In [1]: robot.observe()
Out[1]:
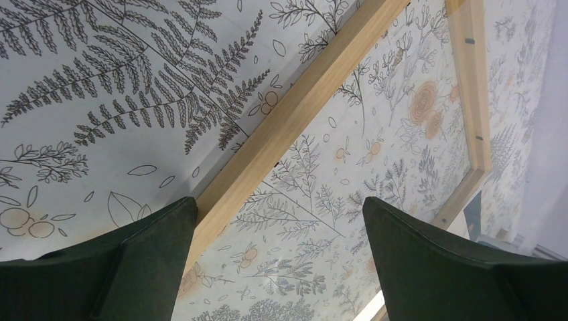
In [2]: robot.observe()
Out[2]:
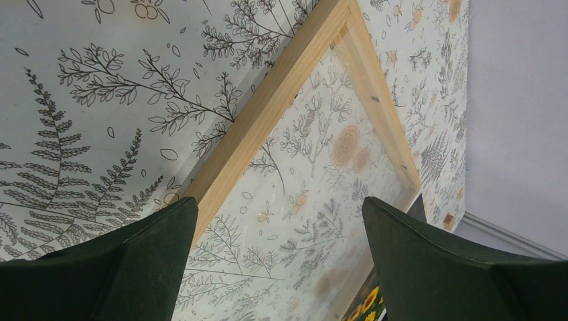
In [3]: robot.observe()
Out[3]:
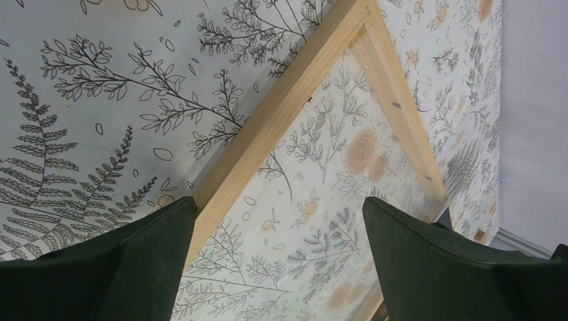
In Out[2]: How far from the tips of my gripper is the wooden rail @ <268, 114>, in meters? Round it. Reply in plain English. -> It measures 0.05 m.
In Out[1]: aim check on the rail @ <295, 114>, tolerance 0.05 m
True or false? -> true
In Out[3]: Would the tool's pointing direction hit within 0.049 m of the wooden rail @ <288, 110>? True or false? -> true
